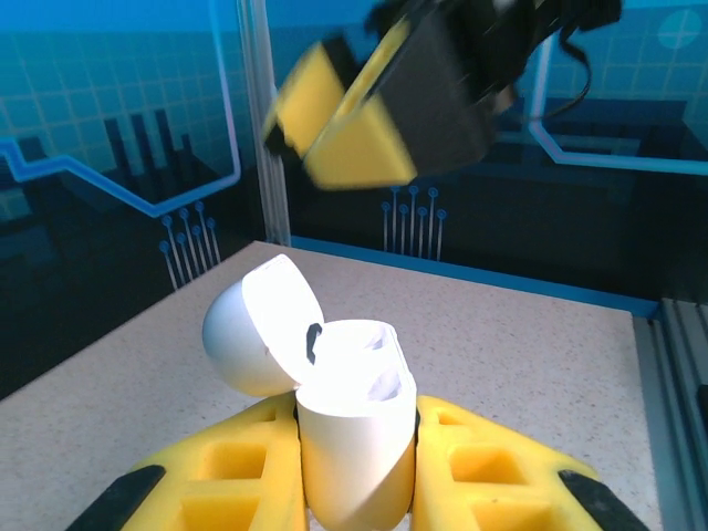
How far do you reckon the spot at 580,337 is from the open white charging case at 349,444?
The direct distance between the spot at 580,337 and the open white charging case at 349,444 works out to 61.5 centimeters.
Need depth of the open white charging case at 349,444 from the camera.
The open white charging case at 349,444 appears at a camera distance of 6.9 centimeters.
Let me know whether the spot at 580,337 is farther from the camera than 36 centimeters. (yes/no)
Yes.
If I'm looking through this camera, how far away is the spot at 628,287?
The spot at 628,287 lies at roughly 68.8 centimeters from the camera.
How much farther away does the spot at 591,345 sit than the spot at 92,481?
From the camera, the spot at 591,345 is more distant than the spot at 92,481 by 15.5 centimeters.
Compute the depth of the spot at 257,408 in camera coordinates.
Along the camera's viewing axis, the spot at 257,408 is 8.3 centimeters out.
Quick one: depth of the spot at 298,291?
The estimated depth of the spot at 298,291 from the camera is 9.4 centimeters.
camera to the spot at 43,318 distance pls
In this image, the depth of the spot at 43,318 is roughly 55.6 centimeters.
